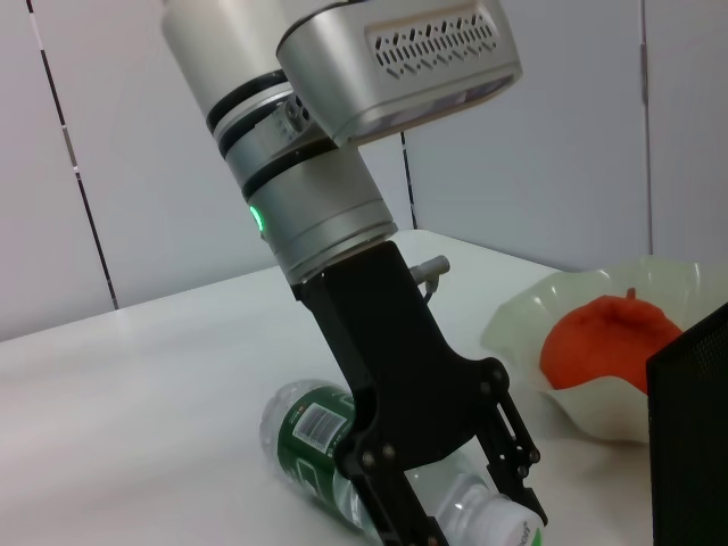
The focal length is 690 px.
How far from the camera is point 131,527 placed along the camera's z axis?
0.404m

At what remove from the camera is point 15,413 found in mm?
580

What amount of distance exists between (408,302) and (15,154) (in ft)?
2.126

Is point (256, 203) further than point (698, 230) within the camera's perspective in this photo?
No

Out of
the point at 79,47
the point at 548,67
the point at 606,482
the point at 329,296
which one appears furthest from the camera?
the point at 79,47

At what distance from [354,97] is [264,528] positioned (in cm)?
26.4

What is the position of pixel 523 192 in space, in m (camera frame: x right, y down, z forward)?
(0.162, -0.087, 0.733)

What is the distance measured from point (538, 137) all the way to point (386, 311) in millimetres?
472

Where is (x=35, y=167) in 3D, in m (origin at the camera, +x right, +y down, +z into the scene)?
(-0.372, -0.119, 0.772)

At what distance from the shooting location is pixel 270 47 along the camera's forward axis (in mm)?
263

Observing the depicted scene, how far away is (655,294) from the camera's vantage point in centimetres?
50.7

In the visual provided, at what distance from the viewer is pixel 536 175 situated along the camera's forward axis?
2.316 feet

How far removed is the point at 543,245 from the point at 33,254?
570 mm

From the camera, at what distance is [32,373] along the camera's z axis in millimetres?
660

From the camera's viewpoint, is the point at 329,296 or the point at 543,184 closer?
the point at 329,296

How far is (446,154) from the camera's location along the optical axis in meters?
0.842

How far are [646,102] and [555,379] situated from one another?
27.3 cm

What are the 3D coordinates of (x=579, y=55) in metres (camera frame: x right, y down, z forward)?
(0.183, -0.193, 0.610)

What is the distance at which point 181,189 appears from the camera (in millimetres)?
836

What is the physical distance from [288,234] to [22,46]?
61.6cm

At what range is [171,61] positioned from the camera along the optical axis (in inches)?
31.43

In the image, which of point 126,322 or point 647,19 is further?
point 126,322

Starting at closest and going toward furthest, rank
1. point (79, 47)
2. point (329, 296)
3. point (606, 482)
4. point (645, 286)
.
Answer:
point (329, 296) → point (606, 482) → point (645, 286) → point (79, 47)
